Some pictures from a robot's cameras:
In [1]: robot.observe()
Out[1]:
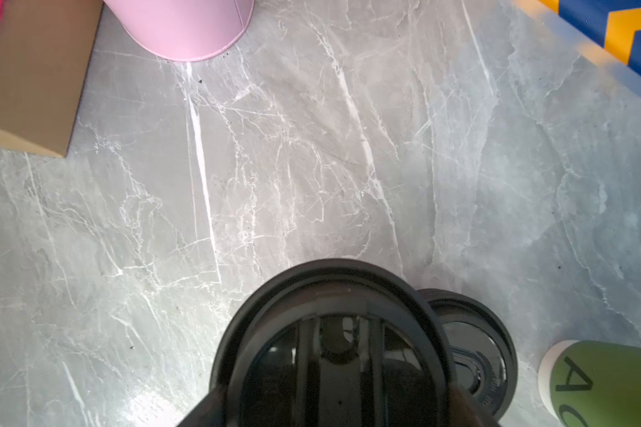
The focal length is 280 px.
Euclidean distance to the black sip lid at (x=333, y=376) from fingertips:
14 millimeters
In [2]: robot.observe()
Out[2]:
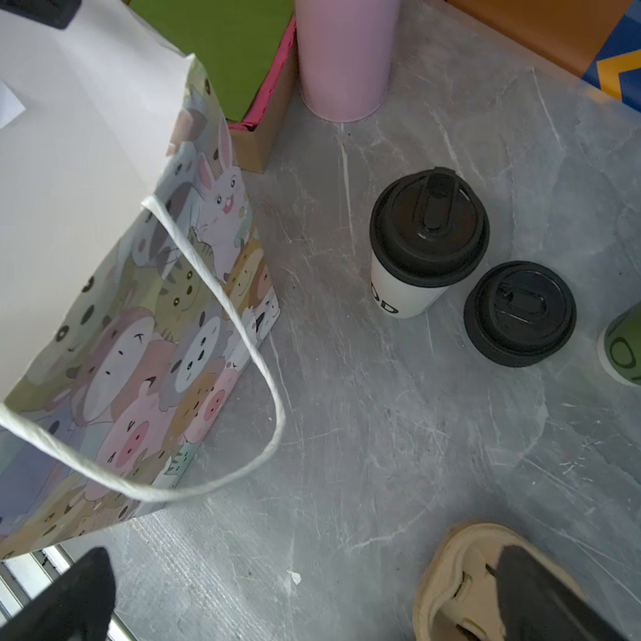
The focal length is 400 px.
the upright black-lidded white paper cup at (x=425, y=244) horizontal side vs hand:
right
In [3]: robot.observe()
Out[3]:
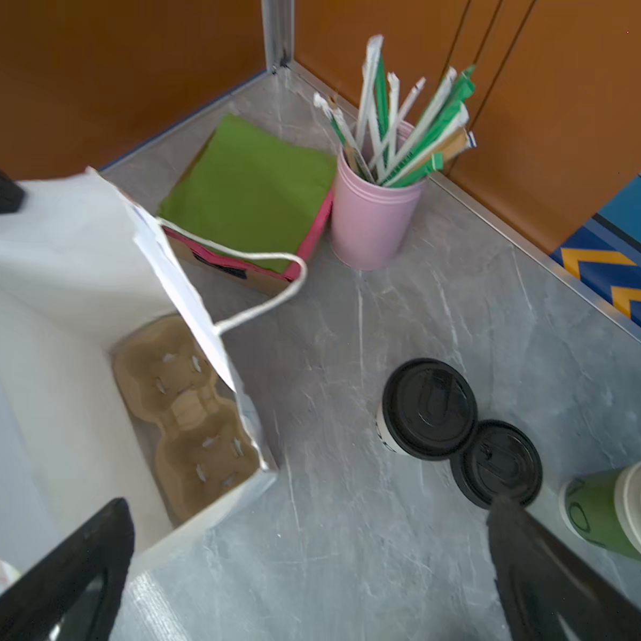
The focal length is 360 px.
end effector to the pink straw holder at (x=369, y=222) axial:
367 millimeters
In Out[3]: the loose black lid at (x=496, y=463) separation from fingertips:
370 millimeters
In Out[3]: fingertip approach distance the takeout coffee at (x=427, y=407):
192 millimeters
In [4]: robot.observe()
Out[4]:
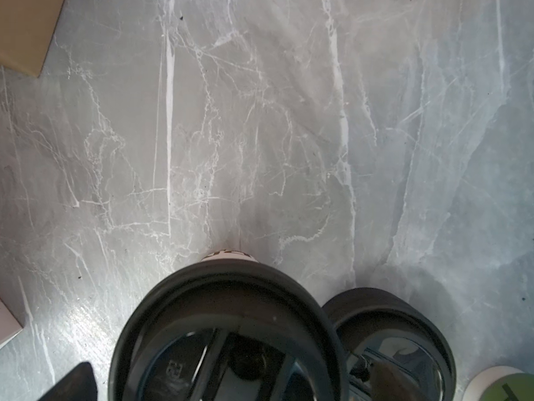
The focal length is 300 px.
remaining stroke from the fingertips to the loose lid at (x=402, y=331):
64 millimeters
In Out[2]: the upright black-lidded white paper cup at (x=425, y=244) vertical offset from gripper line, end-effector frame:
up by 18 millimeters
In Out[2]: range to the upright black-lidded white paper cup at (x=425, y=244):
283 millimeters
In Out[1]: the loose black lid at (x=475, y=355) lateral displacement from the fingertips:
right by 86 millimeters
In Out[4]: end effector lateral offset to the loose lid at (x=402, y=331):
right by 103 millimeters
